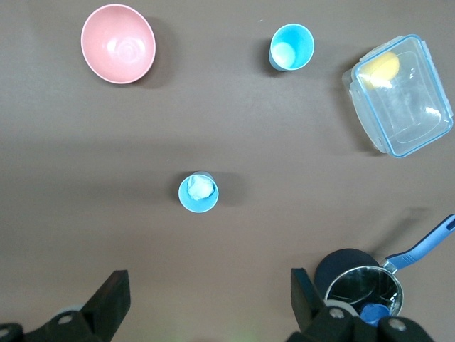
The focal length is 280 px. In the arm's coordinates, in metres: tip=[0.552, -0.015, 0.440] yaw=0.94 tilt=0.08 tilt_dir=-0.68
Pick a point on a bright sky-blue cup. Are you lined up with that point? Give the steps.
Bright sky-blue cup: pixel (196, 206)
Where the gripper would land: (222, 159)
Gap right in the picture: about -0.054 m
Gap up in the picture: about -0.090 m
Picture right, in the arm's axes = (cos(yaw), sin(yaw)) = (cos(0.94), sin(0.94)) = (0.590, 0.808)
Picture up, in the arm's axes = (-sin(yaw), cos(yaw)) = (-0.808, 0.590)
Move = gap right * picture right + gap up * picture up = -0.054 * (0.590, 0.808) + (-0.090) * (-0.808, 0.590) = (0.041, -0.097) m
New position = tip + move = (0.552, -0.015) + (0.041, -0.097) = (0.593, -0.112) m
Length of the move = sqrt(0.041^2 + (-0.097)^2) = 0.105 m
Lined up (within 0.02 m)? 0.105 >= 0.02, so no
